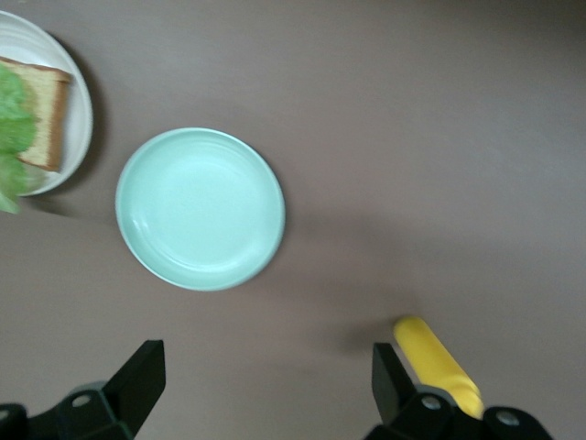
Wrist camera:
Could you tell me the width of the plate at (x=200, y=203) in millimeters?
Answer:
201
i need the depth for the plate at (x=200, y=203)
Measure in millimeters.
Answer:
444
